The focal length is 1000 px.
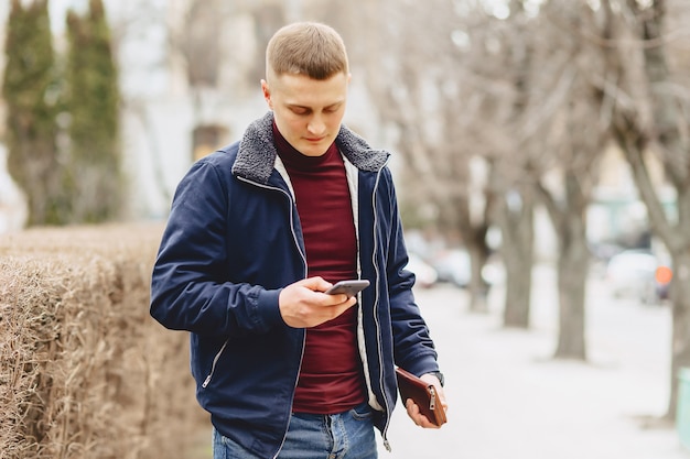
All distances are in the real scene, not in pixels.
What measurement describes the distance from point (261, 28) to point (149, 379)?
23646mm

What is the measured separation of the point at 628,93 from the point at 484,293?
1544cm

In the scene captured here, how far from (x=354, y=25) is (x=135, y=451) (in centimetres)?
2041

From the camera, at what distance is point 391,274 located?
3.13 m

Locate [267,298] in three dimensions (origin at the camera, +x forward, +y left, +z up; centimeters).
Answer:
(259, 20, -18)

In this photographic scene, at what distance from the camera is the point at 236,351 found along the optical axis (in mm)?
2756

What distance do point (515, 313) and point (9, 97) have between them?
10.8 metres

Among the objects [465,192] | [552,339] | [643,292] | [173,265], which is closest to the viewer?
[173,265]

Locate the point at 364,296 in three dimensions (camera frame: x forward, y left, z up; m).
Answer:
(2.88, -0.06, -0.19)

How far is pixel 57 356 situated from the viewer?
4.03 meters

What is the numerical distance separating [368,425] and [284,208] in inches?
27.8

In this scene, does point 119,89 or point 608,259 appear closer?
point 119,89

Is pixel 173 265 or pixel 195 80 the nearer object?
pixel 173 265

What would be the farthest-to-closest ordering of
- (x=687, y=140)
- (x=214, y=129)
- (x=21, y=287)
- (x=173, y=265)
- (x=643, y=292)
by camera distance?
(x=214, y=129), (x=643, y=292), (x=687, y=140), (x=21, y=287), (x=173, y=265)

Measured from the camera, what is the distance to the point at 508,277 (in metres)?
20.8

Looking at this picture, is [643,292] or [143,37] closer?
[143,37]

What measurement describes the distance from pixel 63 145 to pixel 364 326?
17.0 m

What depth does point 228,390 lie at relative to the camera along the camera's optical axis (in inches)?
108

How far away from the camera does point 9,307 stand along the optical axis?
11.2 feet

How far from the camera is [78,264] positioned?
14.6 feet

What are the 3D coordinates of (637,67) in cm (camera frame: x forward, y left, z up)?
(1097, -322, 178)

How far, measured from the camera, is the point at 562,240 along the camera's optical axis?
15891 mm

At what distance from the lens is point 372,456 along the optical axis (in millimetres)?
3025
